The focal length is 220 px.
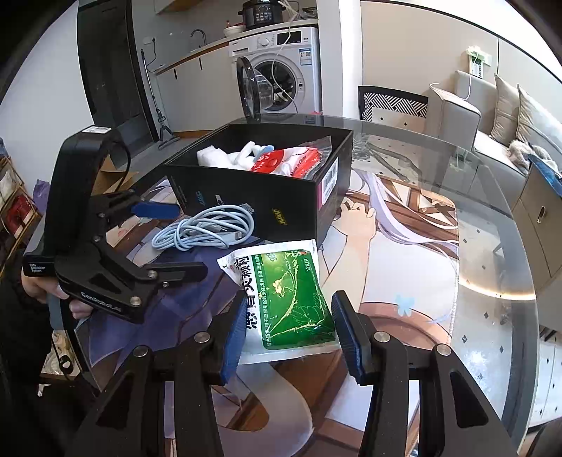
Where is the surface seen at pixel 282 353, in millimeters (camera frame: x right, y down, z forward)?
(-5, 58, 105)

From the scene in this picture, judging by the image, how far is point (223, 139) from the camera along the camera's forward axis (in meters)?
0.259

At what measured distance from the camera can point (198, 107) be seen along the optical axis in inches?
61.05

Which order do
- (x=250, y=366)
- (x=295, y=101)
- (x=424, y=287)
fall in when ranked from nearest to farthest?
(x=250, y=366) → (x=424, y=287) → (x=295, y=101)

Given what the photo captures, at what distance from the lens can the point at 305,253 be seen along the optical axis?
0.461 feet

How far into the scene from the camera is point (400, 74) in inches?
41.12

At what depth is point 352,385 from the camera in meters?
0.112

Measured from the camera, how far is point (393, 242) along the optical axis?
18.8cm

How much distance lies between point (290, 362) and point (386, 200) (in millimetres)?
200

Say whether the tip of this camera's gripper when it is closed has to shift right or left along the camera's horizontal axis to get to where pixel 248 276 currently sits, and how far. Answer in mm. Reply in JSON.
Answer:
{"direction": "left", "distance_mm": 26}

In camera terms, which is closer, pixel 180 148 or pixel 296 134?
pixel 296 134

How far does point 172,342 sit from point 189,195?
5.86 inches

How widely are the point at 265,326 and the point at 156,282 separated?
84 millimetres

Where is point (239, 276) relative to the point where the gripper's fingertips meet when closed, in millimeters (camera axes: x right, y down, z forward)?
(-33, -16, 1)

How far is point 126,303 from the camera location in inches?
3.96

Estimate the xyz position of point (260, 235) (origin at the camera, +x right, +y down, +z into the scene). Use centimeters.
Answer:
(-2.9, -0.8, 20.2)

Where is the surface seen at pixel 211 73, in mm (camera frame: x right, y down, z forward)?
(-637, -1352, 1231)

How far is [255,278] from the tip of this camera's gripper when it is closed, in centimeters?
2.8

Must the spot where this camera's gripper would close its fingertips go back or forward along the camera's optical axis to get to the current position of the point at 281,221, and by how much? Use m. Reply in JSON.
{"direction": "forward", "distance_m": 0.046}

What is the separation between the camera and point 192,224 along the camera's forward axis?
18.2 cm

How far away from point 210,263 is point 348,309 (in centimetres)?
14.0

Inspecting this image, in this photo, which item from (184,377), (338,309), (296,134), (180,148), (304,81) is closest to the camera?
(184,377)

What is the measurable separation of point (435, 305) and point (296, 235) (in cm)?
13.1

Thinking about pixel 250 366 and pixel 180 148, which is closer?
pixel 250 366

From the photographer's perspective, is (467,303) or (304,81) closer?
(467,303)

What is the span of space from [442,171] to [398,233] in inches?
13.03

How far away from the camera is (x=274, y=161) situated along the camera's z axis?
0.184m
